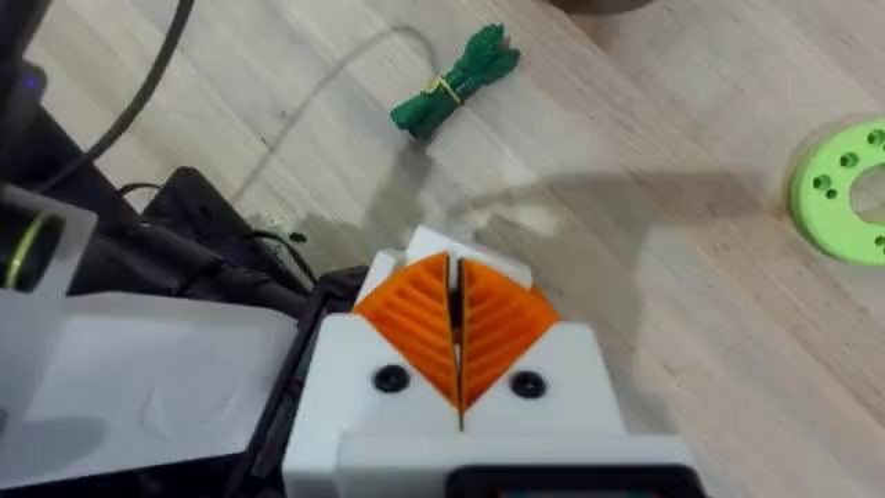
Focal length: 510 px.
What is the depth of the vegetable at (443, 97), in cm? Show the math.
Real span: about 9.5 cm
Endpoints: (407, 131), (507, 38)
Span in the image = sqrt((507 - 407)^2 + (131 - 38)^2) = 137 px
Distance = focal length * real span / span in the image = 510 * 9.5 / 137 = 35.4 cm
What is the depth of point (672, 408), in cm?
36.3
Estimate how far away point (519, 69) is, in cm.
36.2
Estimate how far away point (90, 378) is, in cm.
14.6
